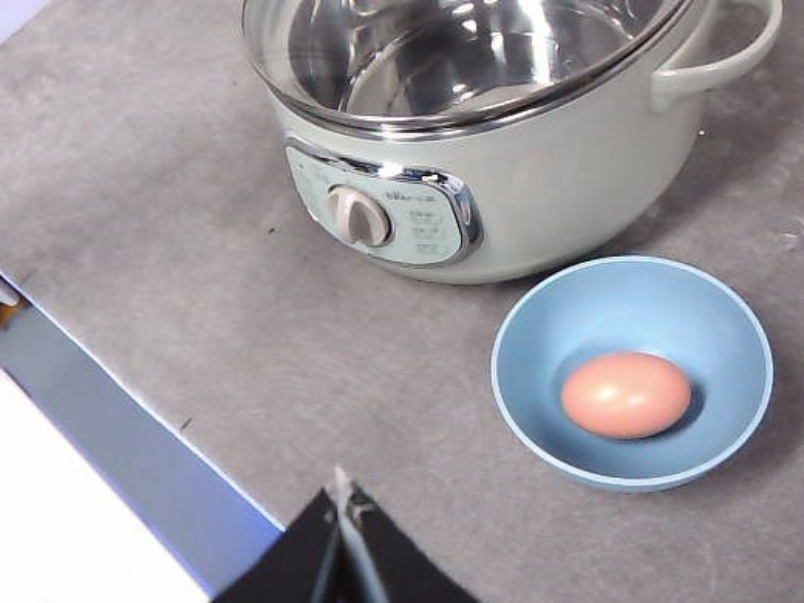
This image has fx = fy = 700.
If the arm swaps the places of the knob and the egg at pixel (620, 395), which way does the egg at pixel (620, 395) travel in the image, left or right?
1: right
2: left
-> 2
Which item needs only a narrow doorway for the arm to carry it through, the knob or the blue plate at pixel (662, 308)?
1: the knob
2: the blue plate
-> 1
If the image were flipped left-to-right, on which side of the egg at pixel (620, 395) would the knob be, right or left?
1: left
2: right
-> 2
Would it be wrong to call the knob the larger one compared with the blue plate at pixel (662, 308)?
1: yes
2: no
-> 1
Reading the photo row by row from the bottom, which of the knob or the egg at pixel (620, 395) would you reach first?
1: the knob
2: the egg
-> 2
